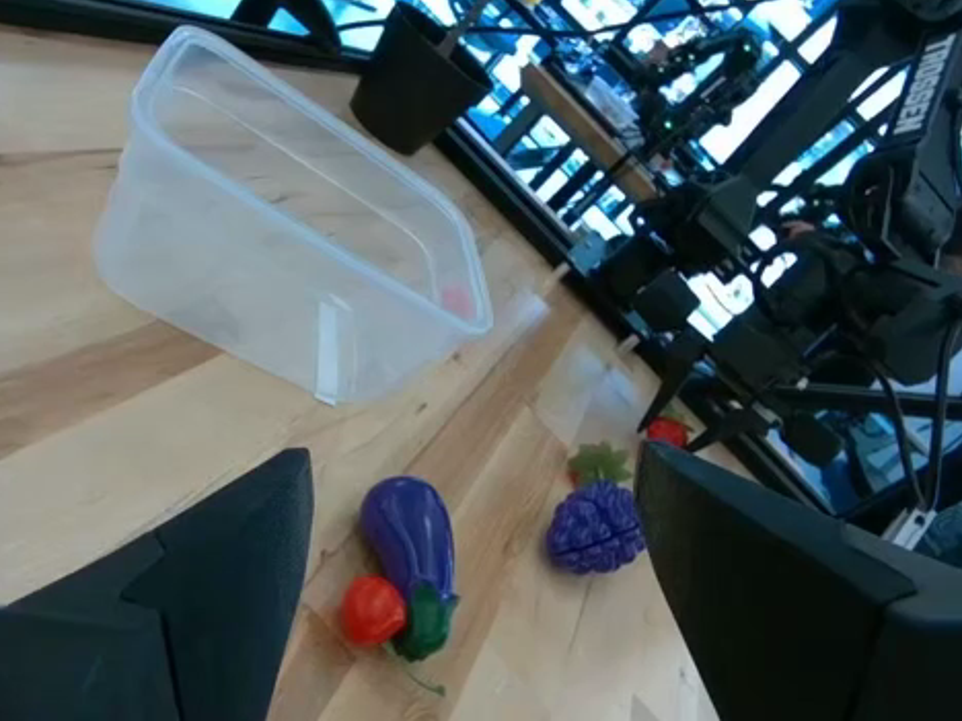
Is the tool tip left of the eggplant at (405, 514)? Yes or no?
no

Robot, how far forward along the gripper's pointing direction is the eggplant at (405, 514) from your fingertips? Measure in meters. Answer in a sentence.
The gripper's remaining advance to be level with the eggplant at (405, 514) is 0.144 m.

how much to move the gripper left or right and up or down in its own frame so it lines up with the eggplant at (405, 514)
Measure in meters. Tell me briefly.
The gripper should go 0.012 m left and 0.102 m down.

